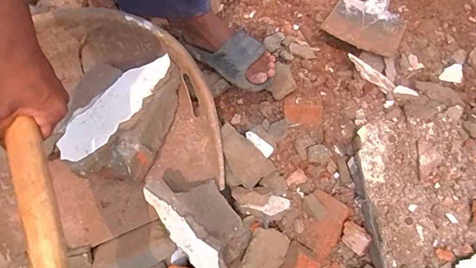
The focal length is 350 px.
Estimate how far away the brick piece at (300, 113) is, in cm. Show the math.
Endpoints: (283, 111), (322, 116)
Actual span ≈ 8.2 cm
Apparent span = sqrt((322 - 283)^2 + (116 - 111)^2) = 39 px
Depth = focal length * actual span / apparent span = 350 * 8.2 / 39 = 73.6 cm
